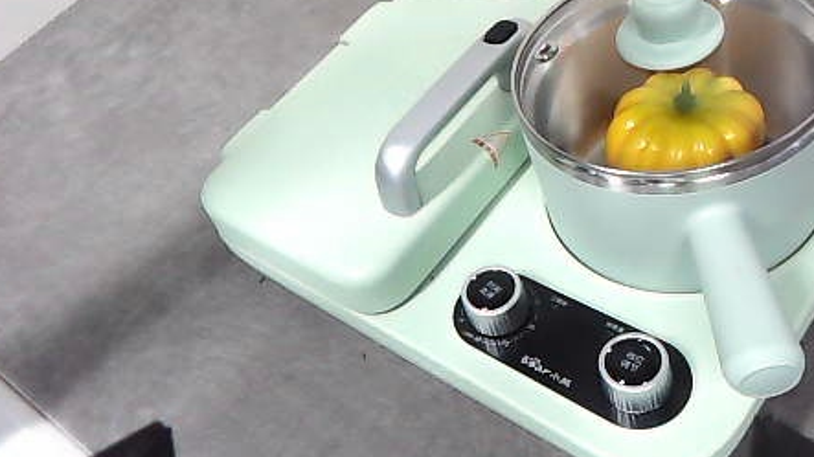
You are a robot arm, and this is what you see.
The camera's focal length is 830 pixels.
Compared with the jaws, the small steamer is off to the right.
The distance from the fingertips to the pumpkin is 334mm.
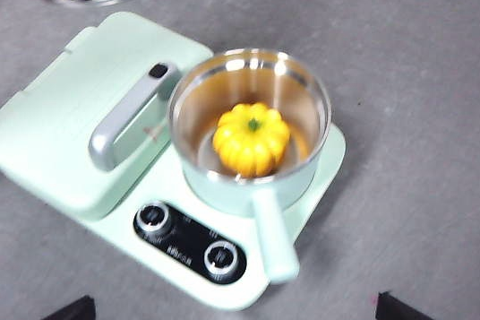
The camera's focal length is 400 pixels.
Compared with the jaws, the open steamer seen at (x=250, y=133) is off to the right.
